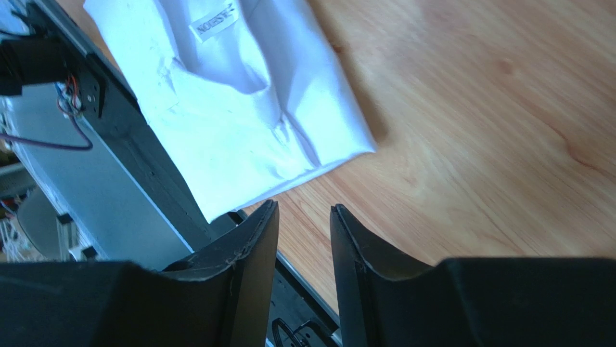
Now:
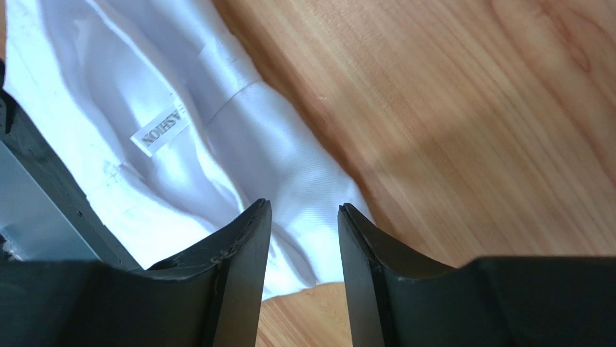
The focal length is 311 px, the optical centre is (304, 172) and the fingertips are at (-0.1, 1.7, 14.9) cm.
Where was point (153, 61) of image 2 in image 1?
out of view
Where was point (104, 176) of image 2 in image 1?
[157, 76]
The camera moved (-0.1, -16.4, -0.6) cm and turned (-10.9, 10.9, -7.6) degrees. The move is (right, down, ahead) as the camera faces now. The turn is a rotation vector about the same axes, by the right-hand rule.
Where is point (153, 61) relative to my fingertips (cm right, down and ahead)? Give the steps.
Same point in image 1: out of view, so can't triangulate
Depth ≈ 16.4 cm
Right of the camera = (x - centre x) * depth / focal length = (153 - 304) * 16.4 / 311 = -8.0 cm
Down from the camera = (y - centre y) * depth / focal length = (61 - 172) * 16.4 / 311 = -5.9 cm
Offset = (right, down, depth) - fingertips = (-8.0, -5.9, 16.4) - (-0.1, 1.7, 14.9) = (-7.9, -7.6, 1.5) cm
Between the fingers? no
